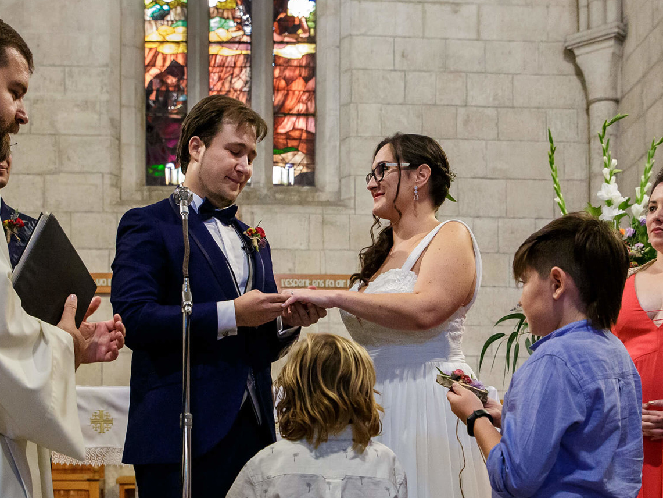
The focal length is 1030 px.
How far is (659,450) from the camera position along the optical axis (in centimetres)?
306

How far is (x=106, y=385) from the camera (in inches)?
314

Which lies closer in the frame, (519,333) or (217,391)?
(217,391)

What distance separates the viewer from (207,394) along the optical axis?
2.57m

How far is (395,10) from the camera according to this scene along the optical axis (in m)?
8.96

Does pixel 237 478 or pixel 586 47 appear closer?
pixel 237 478

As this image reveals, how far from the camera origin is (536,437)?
6.63 ft

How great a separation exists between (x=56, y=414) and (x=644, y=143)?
6.89 m

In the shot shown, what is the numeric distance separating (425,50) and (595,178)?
1.83 metres

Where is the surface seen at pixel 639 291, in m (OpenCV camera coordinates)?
(0.99, 0.14, 3.27)

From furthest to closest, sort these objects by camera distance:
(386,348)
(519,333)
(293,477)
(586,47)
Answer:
(586,47)
(519,333)
(386,348)
(293,477)

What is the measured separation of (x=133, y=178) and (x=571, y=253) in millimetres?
7355

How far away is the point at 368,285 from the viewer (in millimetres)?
3158

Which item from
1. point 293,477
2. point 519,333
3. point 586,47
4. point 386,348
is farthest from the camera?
point 586,47

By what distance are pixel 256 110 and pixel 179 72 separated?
2.49 ft

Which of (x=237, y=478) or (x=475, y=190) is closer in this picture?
(x=237, y=478)

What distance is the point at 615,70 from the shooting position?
8715 mm

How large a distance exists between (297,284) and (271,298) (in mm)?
6016

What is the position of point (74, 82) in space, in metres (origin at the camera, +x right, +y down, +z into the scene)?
(-2.16, -1.40, 8.89)

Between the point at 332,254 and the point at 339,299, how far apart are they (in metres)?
6.04

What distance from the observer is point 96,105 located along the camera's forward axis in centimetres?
888

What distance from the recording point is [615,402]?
2068mm

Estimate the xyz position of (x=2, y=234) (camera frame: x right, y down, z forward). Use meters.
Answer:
(-0.64, -0.03, 2.07)
